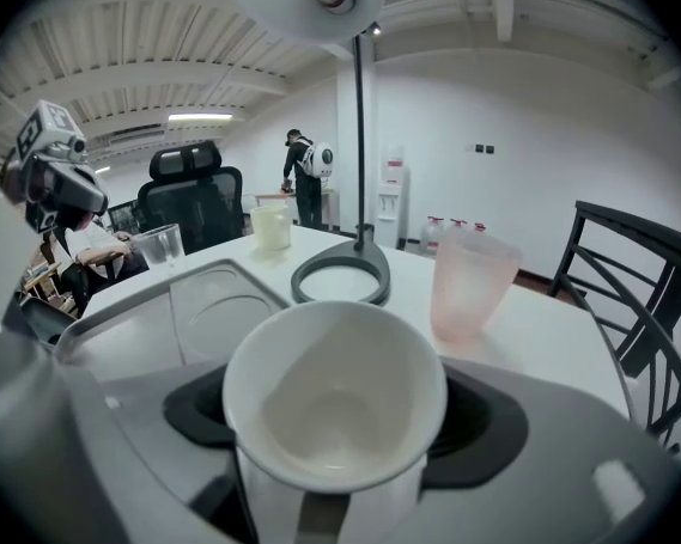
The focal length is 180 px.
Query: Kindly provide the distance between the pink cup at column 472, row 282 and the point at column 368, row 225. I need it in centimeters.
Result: approx 246.1 centimeters
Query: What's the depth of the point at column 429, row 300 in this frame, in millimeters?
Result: About 227 millimeters from the camera.
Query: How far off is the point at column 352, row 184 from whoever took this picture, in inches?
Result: Around 95.3 inches.
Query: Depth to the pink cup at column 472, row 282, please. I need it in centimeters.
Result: That's 12.9 centimeters.
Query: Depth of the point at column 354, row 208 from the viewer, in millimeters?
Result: It's roughly 2551 millimeters from the lens.
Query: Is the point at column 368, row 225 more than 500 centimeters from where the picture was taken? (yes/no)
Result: No
